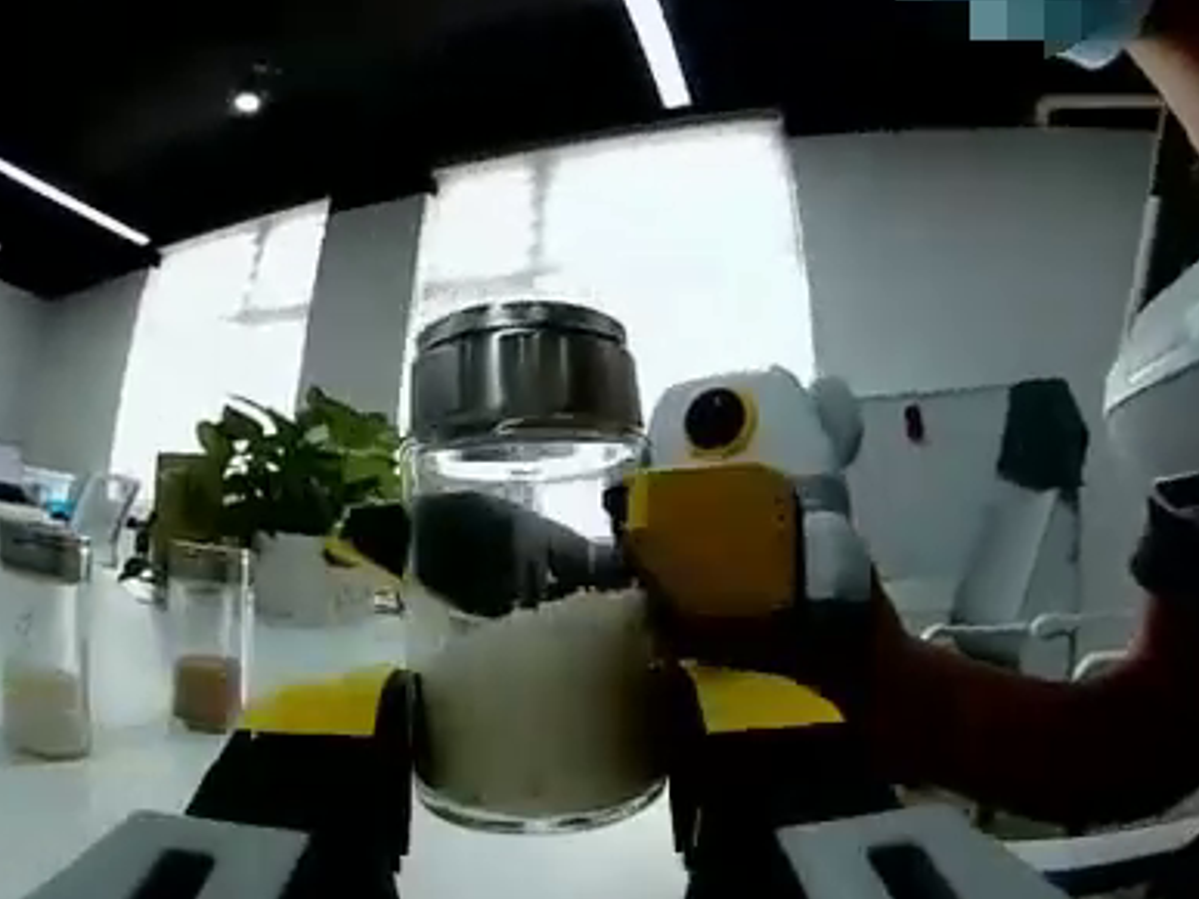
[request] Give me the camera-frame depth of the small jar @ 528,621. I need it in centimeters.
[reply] 9.4 centimetres
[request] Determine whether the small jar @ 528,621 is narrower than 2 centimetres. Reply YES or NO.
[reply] NO
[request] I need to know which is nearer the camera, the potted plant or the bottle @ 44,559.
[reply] the bottle
